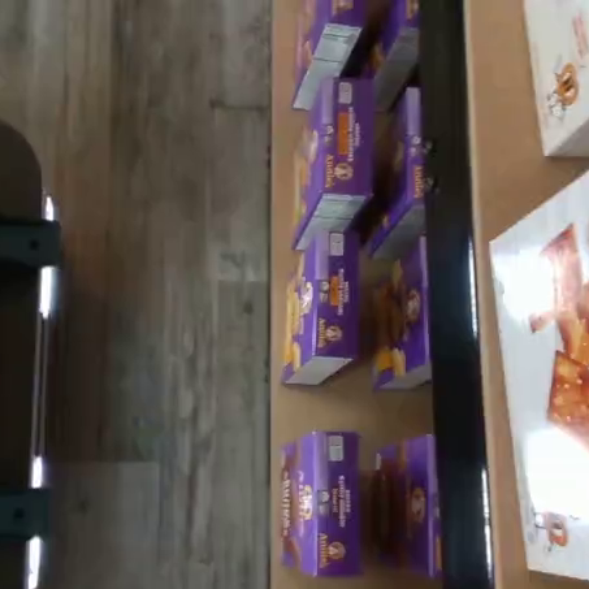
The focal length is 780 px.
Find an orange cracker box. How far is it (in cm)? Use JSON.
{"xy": [576, 265], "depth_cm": 28.3}
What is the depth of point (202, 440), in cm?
104.3
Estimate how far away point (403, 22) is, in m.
0.916
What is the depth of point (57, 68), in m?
1.146
